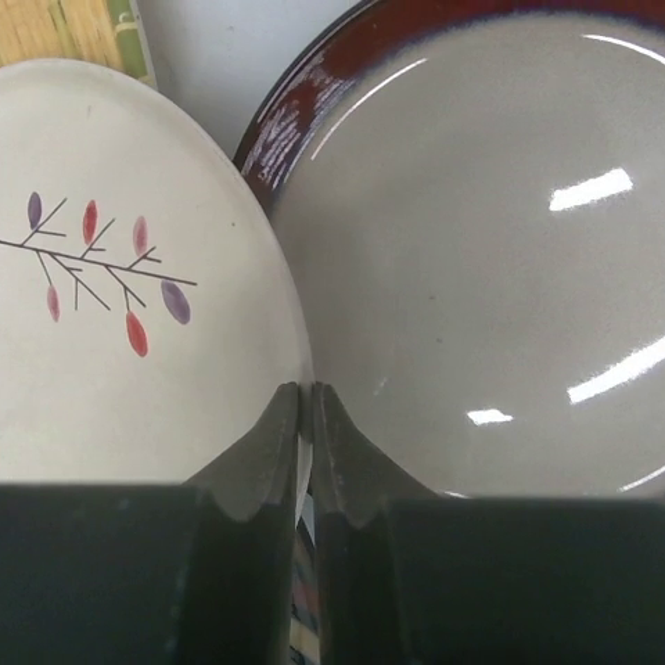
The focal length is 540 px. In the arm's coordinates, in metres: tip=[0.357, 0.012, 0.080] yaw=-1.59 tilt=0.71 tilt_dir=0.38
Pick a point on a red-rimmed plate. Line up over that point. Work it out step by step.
Red-rimmed plate: at (513, 263)
Where the gripper would land: (312, 393)
Error right in the image ≈ 0.053 m
Error up in the image ≈ 0.034 m
Image right, in the arm's axes = (cos(yaw), sin(yaw)) = (cos(-1.59), sin(-1.59)) = (-0.019, -1.000)
Image up, in the arm's axes = (-sin(yaw), cos(yaw)) = (1.000, -0.019)
Move = error right × image right + error up × image up = 0.053 × (-0.019, -1.000) + 0.034 × (1.000, -0.019) = (0.033, -0.054) m
New position = tip + move = (0.357, 0.012) + (0.033, -0.054) = (0.390, -0.042) m
Length of the move = √(0.033² + (-0.054)²) = 0.063 m
Lined up before the move (within 0.02 m)? 0.063 ≥ 0.02, so no
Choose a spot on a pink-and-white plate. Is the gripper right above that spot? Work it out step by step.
Pink-and-white plate: at (71, 279)
Where the gripper would land: (312, 393)
Error right in the image ≈ -0.100 m
Error up in the image ≈ 0.028 m
Image right, in the arm's axes = (cos(yaw), sin(yaw)) = (cos(-1.59), sin(-1.59)) = (-0.019, -1.000)
Image up, in the arm's axes = (-sin(yaw), cos(yaw)) = (1.000, -0.019)
Move = error right × image right + error up × image up = -0.100 × (-0.019, -1.000) + 0.028 × (1.000, -0.019) = (0.030, 0.099) m
New position = tip + move = (0.357, 0.012) + (0.030, 0.099) = (0.387, 0.111) m
Length of the move = √(0.030² + 0.099²) = 0.103 m
Lined up (within 0.02 m)? 0.103 ≥ 0.02, so no
